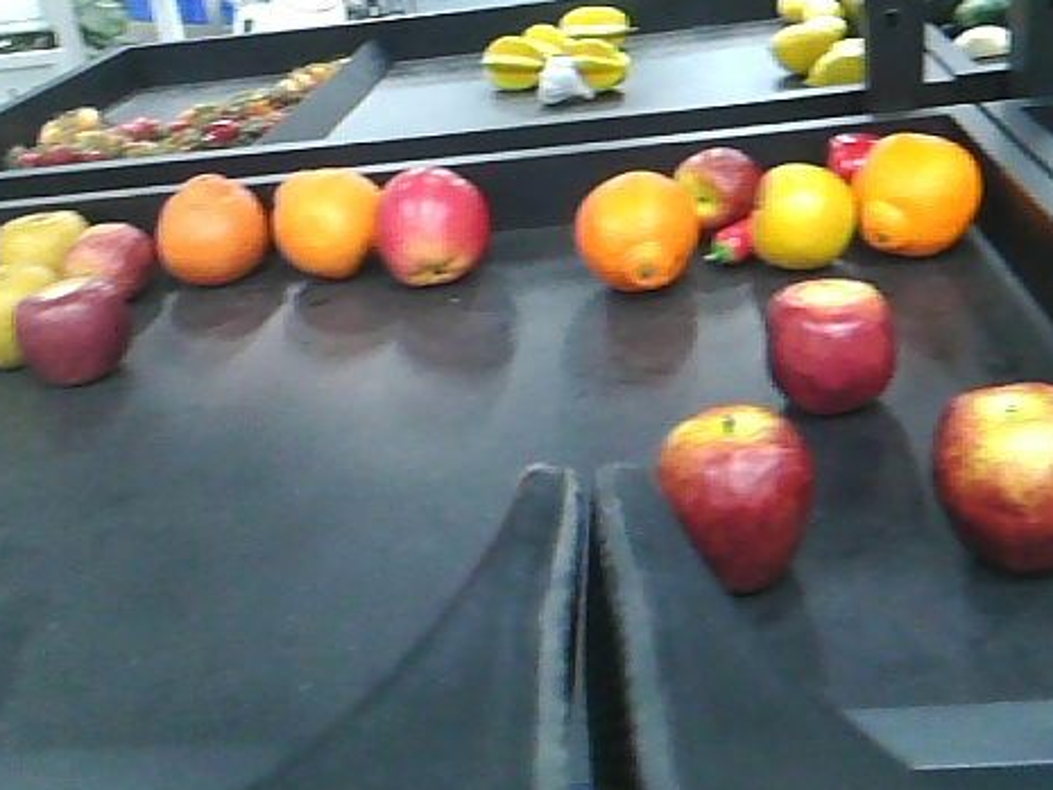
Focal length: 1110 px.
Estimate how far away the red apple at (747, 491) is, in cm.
49.6
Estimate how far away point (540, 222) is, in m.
1.034
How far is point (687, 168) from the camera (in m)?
0.932
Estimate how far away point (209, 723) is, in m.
0.489
